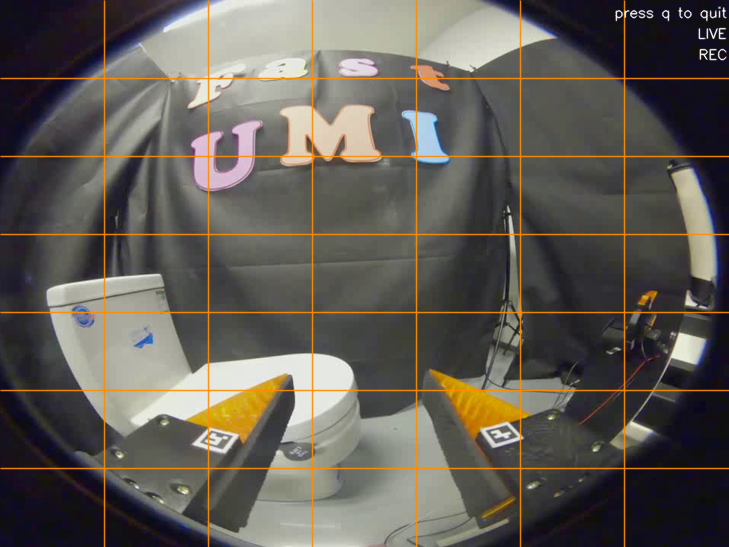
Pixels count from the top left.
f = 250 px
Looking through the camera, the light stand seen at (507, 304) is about 0.951 metres away.
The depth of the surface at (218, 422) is 0.073 metres.
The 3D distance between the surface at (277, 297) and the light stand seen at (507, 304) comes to 0.932 metres.
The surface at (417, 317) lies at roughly 0.851 metres from the camera.
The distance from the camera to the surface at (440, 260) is 0.844 metres.
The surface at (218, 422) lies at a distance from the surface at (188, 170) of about 1.102 metres.
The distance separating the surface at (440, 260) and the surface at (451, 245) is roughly 0.072 metres.
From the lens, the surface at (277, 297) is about 0.807 metres away.
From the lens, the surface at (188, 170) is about 0.751 metres away.
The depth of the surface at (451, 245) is 0.843 metres.
